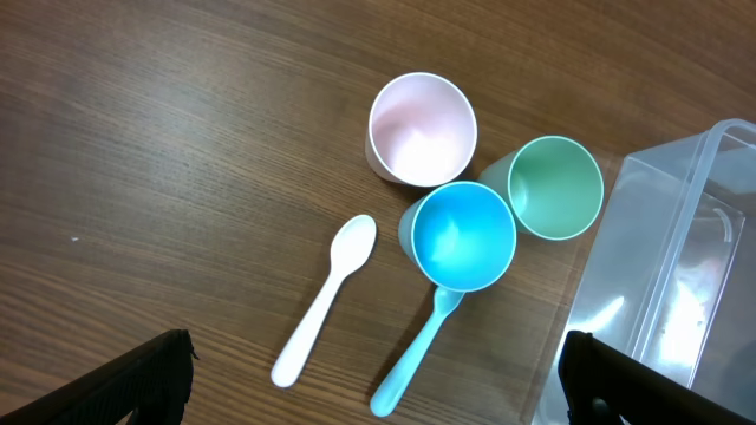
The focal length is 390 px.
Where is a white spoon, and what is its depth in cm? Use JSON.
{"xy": [352, 243], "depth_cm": 32.7}
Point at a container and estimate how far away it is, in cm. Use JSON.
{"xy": [639, 319], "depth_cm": 28.5}
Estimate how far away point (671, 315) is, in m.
0.39
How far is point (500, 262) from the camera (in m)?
0.27
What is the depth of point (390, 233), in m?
0.34
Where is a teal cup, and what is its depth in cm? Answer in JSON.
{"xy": [547, 181], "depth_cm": 33.4}
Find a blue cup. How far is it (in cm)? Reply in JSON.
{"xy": [457, 230], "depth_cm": 33.6}
